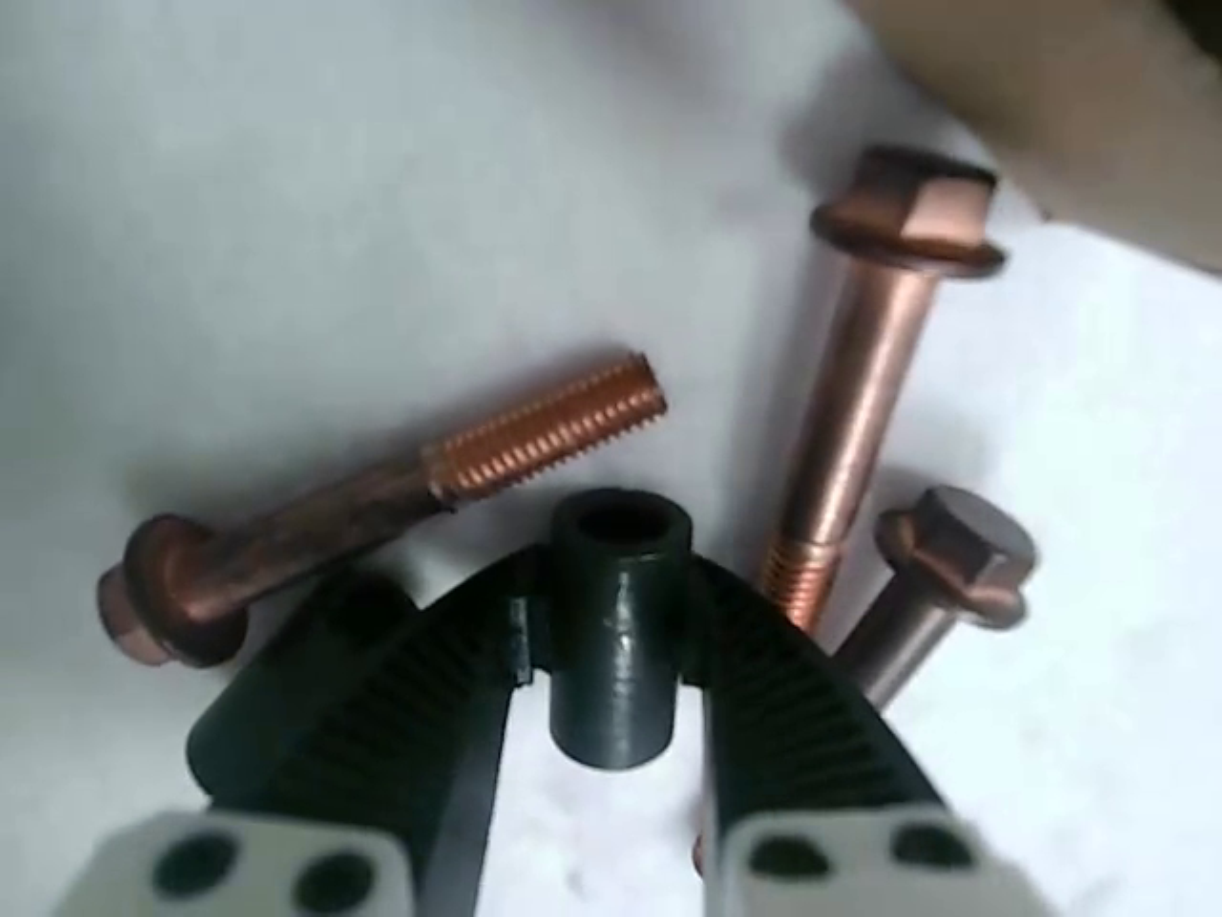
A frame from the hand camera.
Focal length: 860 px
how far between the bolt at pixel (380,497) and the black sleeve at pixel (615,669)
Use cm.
3.7 centimeters.
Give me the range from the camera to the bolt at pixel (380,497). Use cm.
10.5 centimeters.
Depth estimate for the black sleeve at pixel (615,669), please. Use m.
0.113 meters.
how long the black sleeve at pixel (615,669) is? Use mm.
39 millimeters.
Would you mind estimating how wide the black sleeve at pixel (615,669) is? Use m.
0.018 meters.
